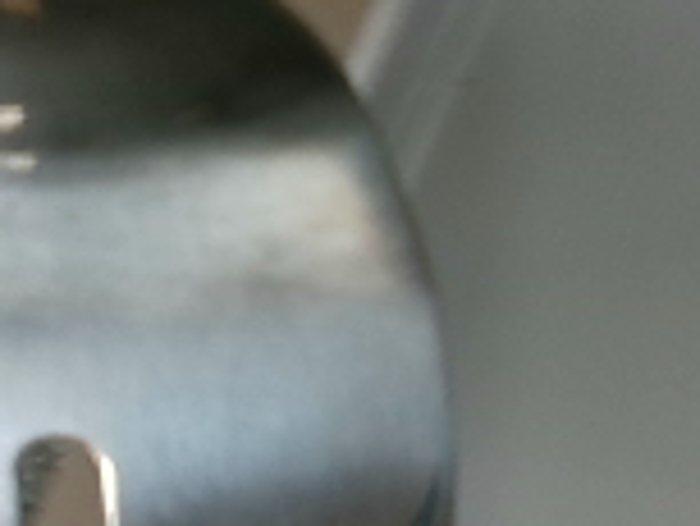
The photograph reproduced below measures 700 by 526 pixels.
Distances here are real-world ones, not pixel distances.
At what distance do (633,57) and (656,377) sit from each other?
4.2 centimetres

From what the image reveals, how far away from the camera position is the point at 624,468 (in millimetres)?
179

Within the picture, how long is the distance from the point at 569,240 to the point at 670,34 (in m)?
0.03

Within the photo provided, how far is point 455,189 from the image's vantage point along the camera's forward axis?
159 millimetres

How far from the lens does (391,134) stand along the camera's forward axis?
15.5 centimetres

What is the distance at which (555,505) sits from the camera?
0.587 ft

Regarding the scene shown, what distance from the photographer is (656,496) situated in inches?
7.17

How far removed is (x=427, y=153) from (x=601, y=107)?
2.1 centimetres

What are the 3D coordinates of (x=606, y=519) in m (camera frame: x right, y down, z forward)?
(0.032, 0.032, 0.182)

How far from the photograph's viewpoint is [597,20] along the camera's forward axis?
0.511ft

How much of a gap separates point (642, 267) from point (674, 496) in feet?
0.11

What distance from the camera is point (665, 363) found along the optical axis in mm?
175

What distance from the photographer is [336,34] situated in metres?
0.15

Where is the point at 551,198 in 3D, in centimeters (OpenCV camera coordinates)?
(2.3, -0.7, 16.3)

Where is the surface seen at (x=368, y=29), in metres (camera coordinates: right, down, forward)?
(0.002, -0.026, 0.153)

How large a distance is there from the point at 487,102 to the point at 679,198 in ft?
0.09

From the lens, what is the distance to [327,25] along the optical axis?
0.16 m
